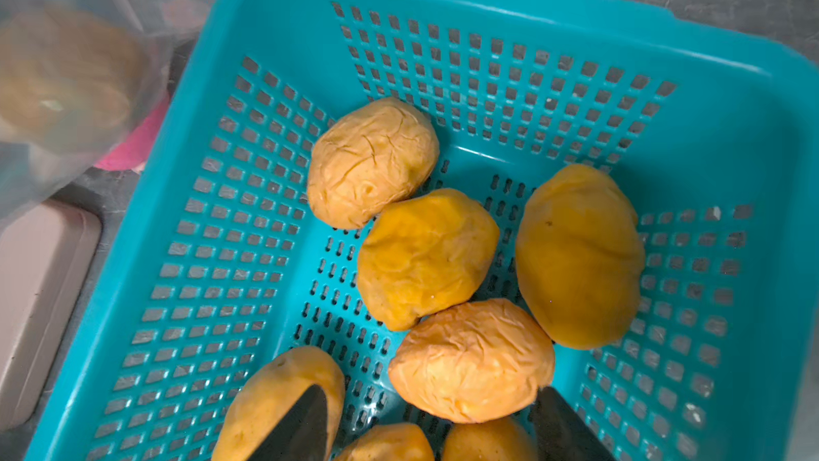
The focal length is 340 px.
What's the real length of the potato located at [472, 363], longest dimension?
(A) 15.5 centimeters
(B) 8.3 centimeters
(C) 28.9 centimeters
B
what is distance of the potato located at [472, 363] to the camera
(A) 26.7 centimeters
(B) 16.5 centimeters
B
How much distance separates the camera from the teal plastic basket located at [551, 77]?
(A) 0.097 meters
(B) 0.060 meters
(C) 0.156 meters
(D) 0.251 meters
C
